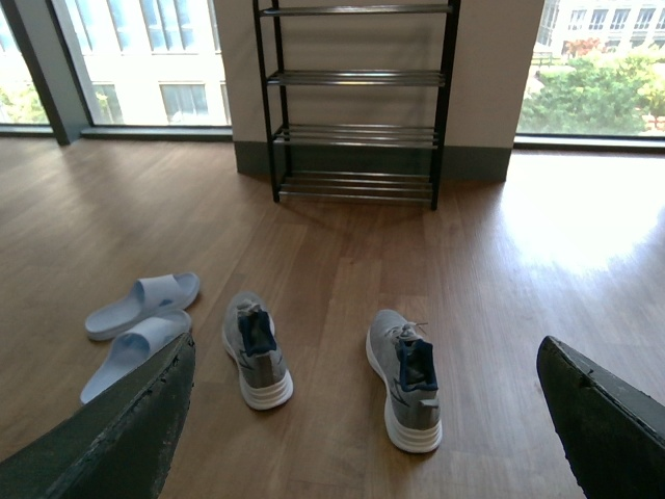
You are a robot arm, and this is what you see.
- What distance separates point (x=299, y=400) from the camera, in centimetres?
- ~67.2 cm
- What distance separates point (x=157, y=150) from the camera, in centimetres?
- ~158.4 cm
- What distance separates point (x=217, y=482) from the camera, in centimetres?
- ~56.6 cm
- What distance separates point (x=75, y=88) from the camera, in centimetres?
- ~165.8 cm
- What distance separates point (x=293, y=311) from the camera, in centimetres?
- ~84.1 cm
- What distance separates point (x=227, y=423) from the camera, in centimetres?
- ~64.2 cm
